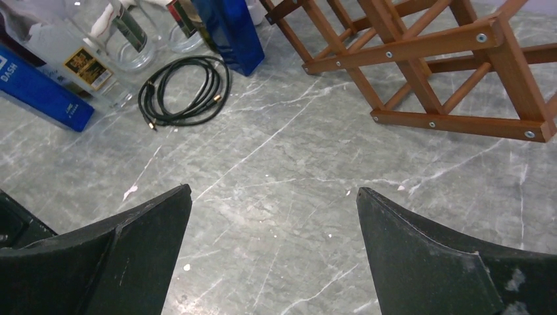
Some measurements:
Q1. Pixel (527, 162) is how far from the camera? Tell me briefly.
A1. Around 39.0 centimetres.

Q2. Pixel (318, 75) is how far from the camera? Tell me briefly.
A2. Around 51.4 centimetres.

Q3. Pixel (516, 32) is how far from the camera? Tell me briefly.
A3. Around 47.2 centimetres.

